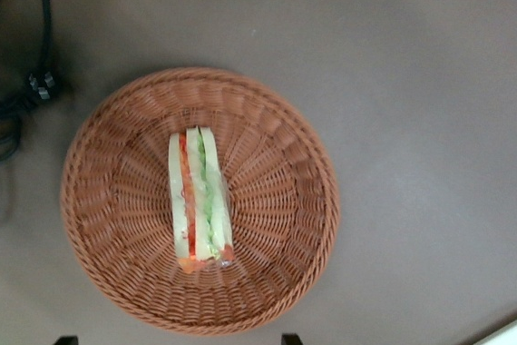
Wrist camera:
How broad is the sandwich @ (201, 221) in centimeters?
Best guess: 5.2 cm.
How far from the camera would you say the sandwich @ (201, 221) is in centimeters?
The camera is 32.0 cm from the sandwich @ (201, 221).
